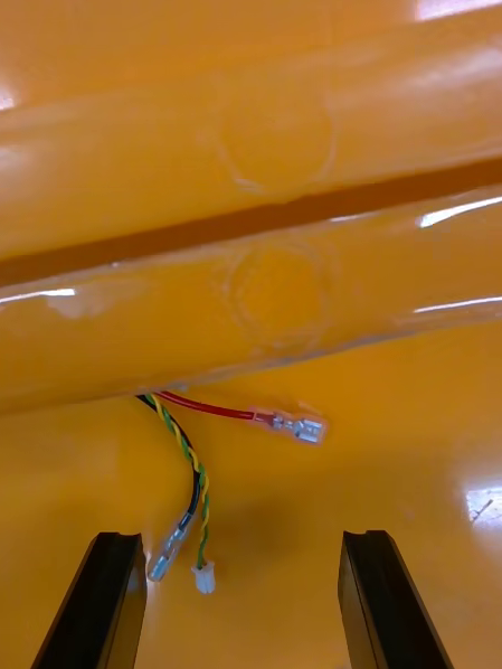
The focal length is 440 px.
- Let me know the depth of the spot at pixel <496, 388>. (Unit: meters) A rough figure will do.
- It's 0.12 m away.
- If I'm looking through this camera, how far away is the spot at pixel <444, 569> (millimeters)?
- Looks like 138 mm.
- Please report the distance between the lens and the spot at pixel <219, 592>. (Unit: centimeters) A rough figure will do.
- Around 14 cm.
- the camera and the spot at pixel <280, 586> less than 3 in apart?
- no
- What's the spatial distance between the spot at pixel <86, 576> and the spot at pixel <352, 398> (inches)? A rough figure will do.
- It's about 3 in.
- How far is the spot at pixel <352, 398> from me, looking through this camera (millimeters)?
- Approximately 124 mm.
